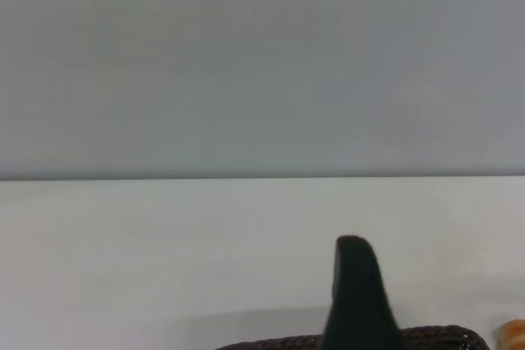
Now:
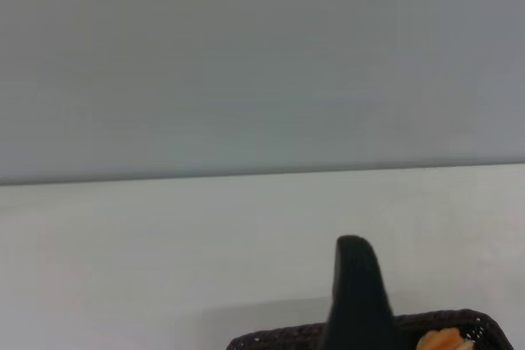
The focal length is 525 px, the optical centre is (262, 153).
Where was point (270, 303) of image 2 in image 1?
[253, 312]
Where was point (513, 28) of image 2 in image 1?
[509, 41]
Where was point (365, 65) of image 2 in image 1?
[359, 73]
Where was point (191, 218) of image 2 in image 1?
[176, 223]
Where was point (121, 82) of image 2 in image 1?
[108, 81]
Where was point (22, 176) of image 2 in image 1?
[3, 174]
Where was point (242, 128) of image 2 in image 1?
[232, 132]
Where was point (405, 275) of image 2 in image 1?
[392, 287]
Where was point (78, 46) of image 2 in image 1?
[65, 41]
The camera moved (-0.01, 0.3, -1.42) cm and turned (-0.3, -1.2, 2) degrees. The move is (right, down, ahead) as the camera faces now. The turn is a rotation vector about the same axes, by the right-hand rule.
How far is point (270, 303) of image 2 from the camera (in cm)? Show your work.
In image 1: (253, 312)
Lens distortion: small
Without the rotation = (253, 312) rotated by (0.3, 1.2, -2) degrees = (269, 309)
Disparity in y = 309 - 303 = 6 px, too small to triangulate
Estimated depth: about 64.6 cm
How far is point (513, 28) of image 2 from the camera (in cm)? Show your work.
In image 1: (509, 41)
Lens distortion: small
Without the rotation = (509, 41) rotated by (0.3, 1.2, -2) degrees = (519, 28)
Disparity in x = 519 - 513 = 6 px, too small to triangulate
Estimated depth: about 64.1 cm
